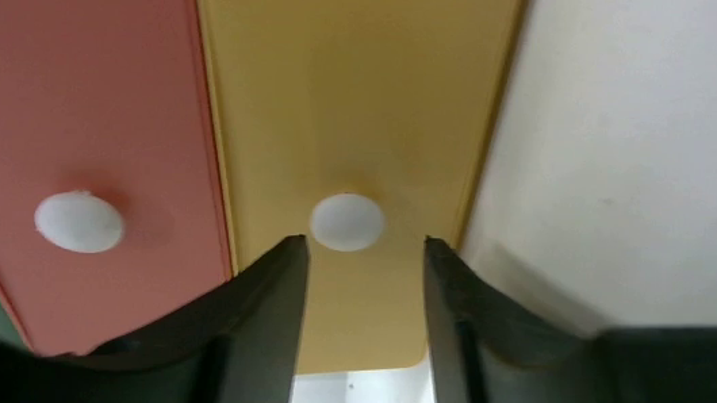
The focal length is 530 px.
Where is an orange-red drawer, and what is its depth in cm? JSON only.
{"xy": [69, 35], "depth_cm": 11.2}
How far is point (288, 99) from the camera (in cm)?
12.9
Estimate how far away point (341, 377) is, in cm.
79.4
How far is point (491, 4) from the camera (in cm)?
11.9
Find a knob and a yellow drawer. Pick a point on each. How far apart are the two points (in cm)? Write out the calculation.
Knob: pixel (347, 221), depth ≈ 15.2 cm
Yellow drawer: pixel (353, 35), depth ≈ 12.0 cm
Offset across the image ≈ 4.4 cm
Depth offset = 15.2 − 12.0 = 3.2 cm
Total distance = √(offset across the image² + depth offset²) = √(4.4² + 3.2²) = 5.4 cm
